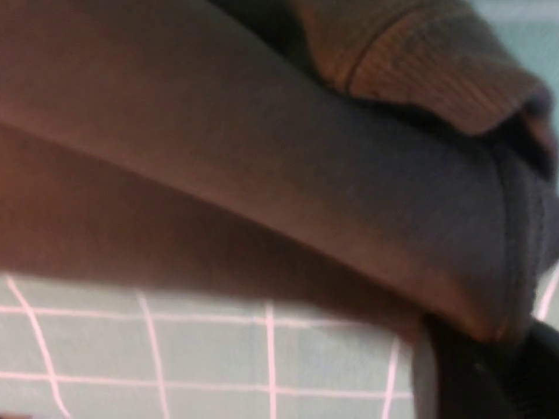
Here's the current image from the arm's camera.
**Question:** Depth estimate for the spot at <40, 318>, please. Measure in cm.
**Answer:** Approximately 21.2 cm.

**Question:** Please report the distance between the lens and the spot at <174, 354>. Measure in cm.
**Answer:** Approximately 21.8 cm.

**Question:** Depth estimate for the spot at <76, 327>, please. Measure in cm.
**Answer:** Approximately 21.4 cm.

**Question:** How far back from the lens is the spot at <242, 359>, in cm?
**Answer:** Approximately 21.5 cm.

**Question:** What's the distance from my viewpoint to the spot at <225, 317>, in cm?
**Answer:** Approximately 20.0 cm.

